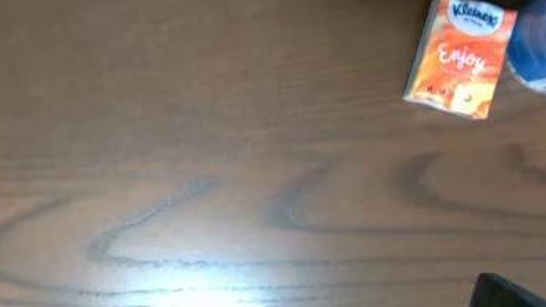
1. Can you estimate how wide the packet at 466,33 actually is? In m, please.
0.052 m, roughly.
